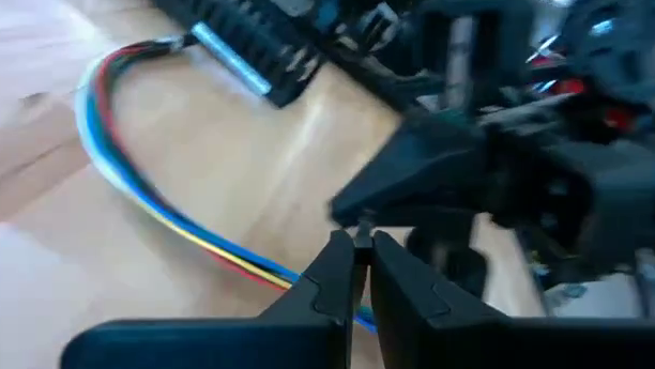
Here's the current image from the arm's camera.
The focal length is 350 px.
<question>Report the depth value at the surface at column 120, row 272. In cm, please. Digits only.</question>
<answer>15.0</answer>
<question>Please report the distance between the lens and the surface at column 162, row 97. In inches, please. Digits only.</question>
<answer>9.4</answer>
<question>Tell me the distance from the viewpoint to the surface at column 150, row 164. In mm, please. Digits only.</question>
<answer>196</answer>
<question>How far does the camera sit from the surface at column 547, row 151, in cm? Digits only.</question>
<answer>16.5</answer>
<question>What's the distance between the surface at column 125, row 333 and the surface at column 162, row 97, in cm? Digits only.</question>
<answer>23.8</answer>
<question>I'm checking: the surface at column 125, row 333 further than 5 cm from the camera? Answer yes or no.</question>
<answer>No</answer>
